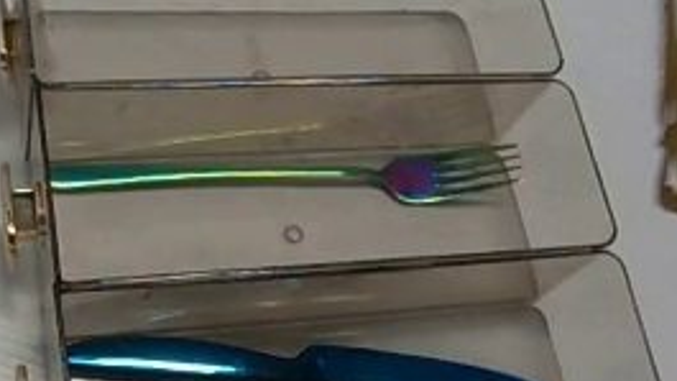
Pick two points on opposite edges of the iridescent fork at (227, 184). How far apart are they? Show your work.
True span ~ 21.0 cm
Opposite edges: (70, 192), (517, 171)
Span in pixels = sqrt((517 - 70)**2 + (192 - 171)**2) = 447 px
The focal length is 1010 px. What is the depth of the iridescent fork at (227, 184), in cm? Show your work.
Distance from the camera = focal length * true span / span in pixels = 1010 * 21.0 / 447 = 47.4 cm
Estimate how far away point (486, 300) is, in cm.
44.6
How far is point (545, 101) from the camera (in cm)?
43.3
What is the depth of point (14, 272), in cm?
40.6
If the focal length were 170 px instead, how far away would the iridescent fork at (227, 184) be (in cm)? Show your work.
Distance from the camera = focal length * true span / span in pixels = 170 * 21.0 / 447 = 8.0 cm
